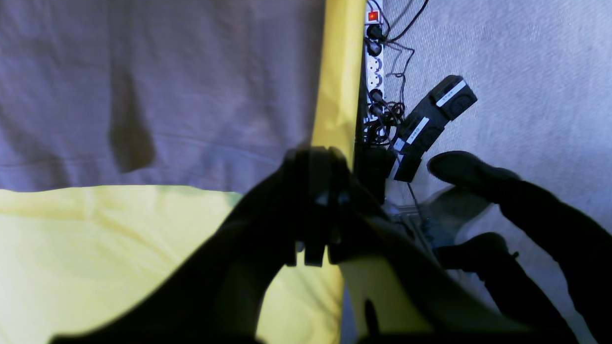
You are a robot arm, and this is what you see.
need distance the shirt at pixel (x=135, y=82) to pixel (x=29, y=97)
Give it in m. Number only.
0.073

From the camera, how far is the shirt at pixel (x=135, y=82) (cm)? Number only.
15.8

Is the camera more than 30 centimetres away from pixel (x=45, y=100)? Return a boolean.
False

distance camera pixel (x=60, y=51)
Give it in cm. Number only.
15.3

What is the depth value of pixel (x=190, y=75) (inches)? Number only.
6.1

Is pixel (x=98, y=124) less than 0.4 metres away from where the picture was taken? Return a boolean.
True

